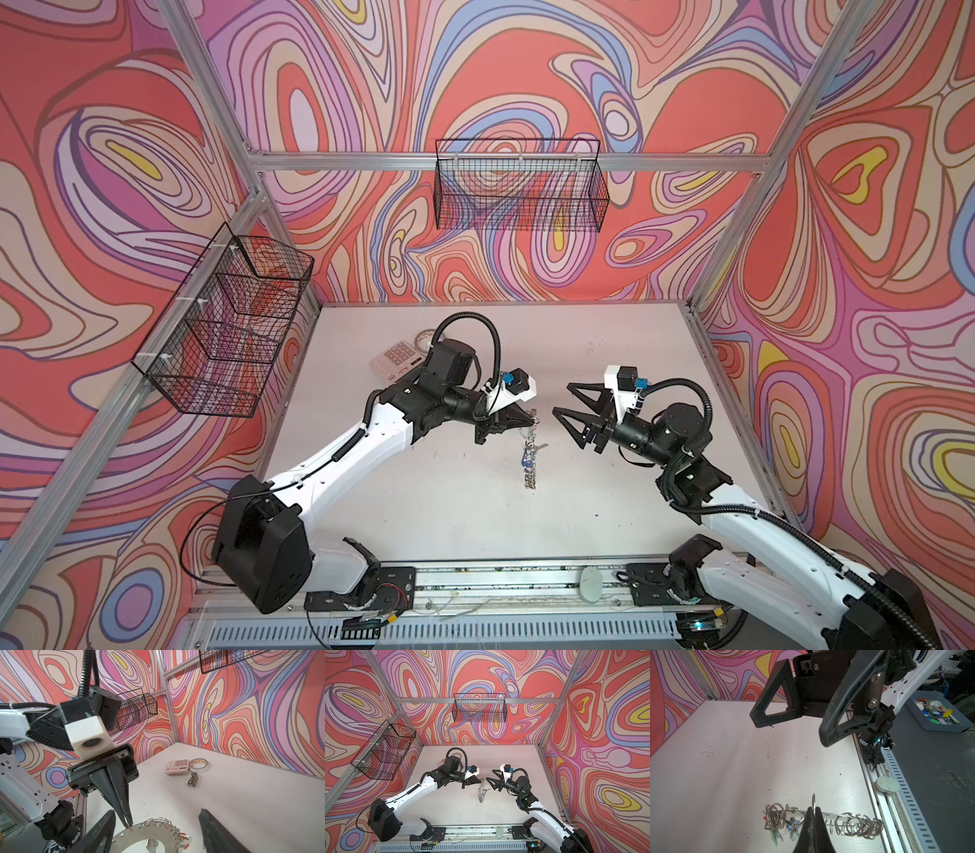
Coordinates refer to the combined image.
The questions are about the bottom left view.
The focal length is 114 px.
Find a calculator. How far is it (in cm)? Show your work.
Pixel: (176, 766)
Endpoints: (165, 768), (188, 766)
Span in the image = √((188 − 165)² + (768 − 766)²) = 23 px
Actual span ≈ 11.7 cm
Depth = focal length × actual span / span in the image = 114 × 11.7 / 23 = 58.0 cm
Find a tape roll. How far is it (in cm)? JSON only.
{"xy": [198, 765], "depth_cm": 55.3}
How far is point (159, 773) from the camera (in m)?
0.620
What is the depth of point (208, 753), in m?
0.654
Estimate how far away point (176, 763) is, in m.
0.623
